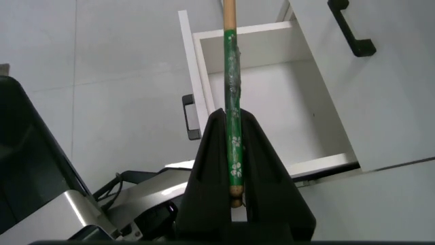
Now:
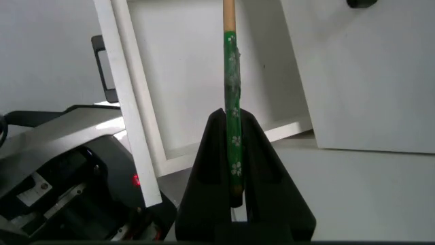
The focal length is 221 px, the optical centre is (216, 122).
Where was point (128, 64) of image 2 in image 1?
[208, 107]
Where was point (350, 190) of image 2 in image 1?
[399, 210]
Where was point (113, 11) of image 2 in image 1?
[201, 77]
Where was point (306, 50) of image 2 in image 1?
[338, 93]
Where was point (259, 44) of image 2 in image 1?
[306, 97]
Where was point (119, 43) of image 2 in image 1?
[204, 94]
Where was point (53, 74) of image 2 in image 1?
[148, 132]
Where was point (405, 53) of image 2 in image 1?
[404, 81]
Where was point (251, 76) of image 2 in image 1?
[301, 122]
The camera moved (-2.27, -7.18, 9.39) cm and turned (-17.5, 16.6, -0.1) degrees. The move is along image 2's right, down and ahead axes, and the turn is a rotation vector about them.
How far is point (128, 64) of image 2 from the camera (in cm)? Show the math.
Same point in image 1: (208, 107)
Lens distortion: small
Corrected for the turn = (208, 107) rotated by (17.5, -16.6, 0.1) degrees = (138, 32)
Parallax in y = 32 − 64 = -32 px
Pixels from centre = 32 − 122 = -90 px
Depth = (focal length × move down − pixels from centre × move ahead) ÷ parallax = (221 × (-7.18) − (-90) × 9.39) ÷ (-32) = (-1586.78 − (-845.1)) ÷ (-32) = -741.68 ÷ (-32) = 23.2 cm
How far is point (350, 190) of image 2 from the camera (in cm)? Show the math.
Same point in image 1: (399, 210)
Lens distortion: small
Corrected for the turn = (399, 210) rotated by (17.5, -16.6, 0.1) degrees = (303, 130)
Parallax in y = 130 − 190 = -60 px
Pixels from centre = 130 − 122 = 8 px
Depth = (focal length × move down − pixels from centre × move ahead) ÷ parallax = (221 × (-7.18) − 8 × 9.39) ÷ (-60) = (-1586.78 − 75.12) ÷ (-60) = -1661.9 ÷ (-60) = 27.7 cm
